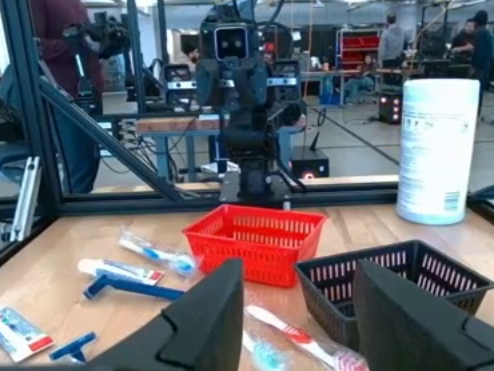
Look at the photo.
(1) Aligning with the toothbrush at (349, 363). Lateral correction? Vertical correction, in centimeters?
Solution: 6.1 cm right / 19.2 cm down
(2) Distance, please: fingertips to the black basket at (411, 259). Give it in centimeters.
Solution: 40.1 cm
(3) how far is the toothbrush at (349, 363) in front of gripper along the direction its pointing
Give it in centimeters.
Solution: 19.3 cm
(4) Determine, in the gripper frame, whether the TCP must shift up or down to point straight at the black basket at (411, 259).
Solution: down
